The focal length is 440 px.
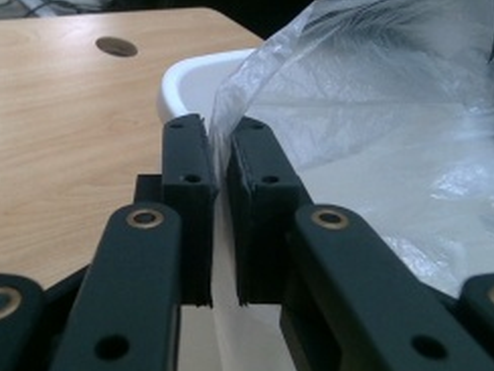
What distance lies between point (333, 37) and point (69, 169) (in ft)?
0.724

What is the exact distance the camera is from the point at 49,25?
47.0 cm

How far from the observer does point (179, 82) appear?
0.136 m

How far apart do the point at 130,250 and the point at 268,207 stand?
0.028 m

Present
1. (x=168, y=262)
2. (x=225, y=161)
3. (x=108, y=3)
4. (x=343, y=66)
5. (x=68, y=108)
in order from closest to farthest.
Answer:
1. (x=168, y=262)
2. (x=225, y=161)
3. (x=343, y=66)
4. (x=68, y=108)
5. (x=108, y=3)

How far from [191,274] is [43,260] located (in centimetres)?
20.0

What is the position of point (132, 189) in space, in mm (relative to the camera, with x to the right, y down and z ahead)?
(-86, 3, 321)

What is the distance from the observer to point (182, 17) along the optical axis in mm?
623

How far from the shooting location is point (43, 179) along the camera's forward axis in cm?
29.6

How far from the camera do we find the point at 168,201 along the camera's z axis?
8.2cm

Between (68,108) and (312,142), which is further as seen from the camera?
(68,108)

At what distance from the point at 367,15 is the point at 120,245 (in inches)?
6.00

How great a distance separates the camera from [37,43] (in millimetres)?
431

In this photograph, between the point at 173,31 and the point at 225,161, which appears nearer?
the point at 225,161

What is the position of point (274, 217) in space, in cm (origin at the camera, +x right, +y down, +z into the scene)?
(0.5, 0.6, 8.4)

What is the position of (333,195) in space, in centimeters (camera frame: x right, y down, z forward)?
(3.0, 0.3, 16.6)

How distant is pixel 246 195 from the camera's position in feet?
0.278

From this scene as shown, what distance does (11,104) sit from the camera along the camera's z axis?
34.4 cm

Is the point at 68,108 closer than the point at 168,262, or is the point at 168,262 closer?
the point at 168,262

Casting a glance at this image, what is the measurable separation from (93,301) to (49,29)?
496mm

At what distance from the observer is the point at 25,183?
0.942 feet

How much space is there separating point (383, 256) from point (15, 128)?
330mm

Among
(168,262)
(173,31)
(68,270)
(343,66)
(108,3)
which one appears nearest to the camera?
(168,262)
